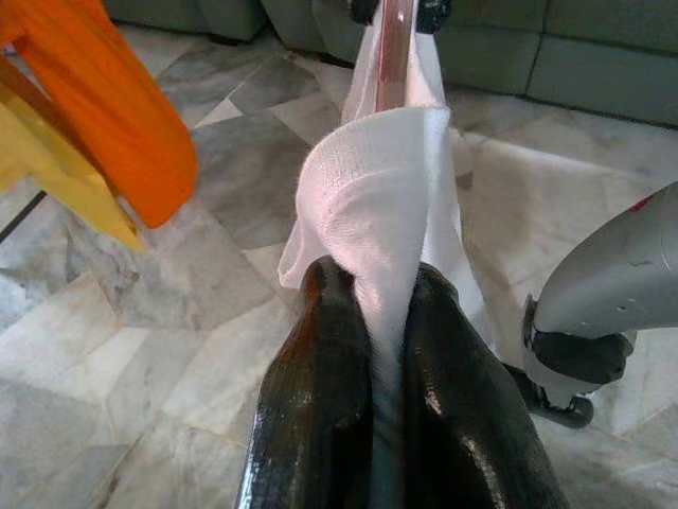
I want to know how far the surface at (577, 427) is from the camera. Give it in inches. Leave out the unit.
27.0

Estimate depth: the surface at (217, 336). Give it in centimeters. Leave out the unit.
89.3

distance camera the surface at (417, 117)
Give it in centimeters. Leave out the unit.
6.9

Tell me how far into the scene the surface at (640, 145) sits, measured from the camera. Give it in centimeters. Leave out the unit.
95.8

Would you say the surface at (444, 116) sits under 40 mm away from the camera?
no

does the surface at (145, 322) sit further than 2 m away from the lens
no

